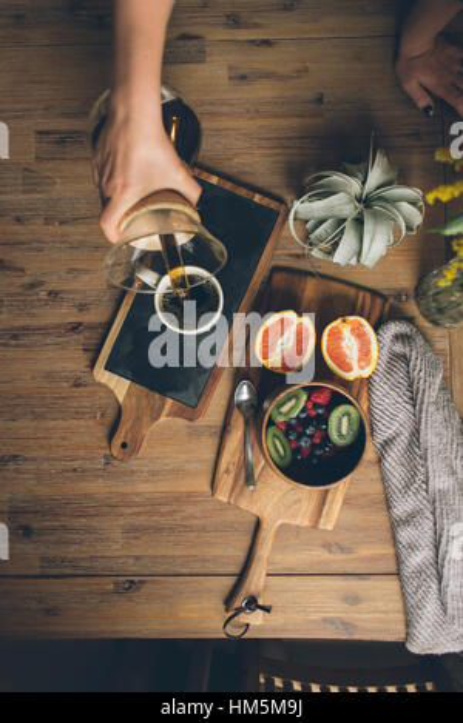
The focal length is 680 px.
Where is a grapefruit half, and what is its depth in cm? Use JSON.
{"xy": [351, 347], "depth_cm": 89.7}
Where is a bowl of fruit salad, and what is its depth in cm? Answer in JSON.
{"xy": [314, 433], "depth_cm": 88.7}
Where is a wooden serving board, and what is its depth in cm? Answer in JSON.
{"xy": [272, 484], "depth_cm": 94.5}
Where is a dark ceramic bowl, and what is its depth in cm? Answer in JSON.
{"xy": [324, 466], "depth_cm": 88.6}
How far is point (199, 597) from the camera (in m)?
0.964
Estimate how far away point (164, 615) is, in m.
0.967
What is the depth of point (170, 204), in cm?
68.0
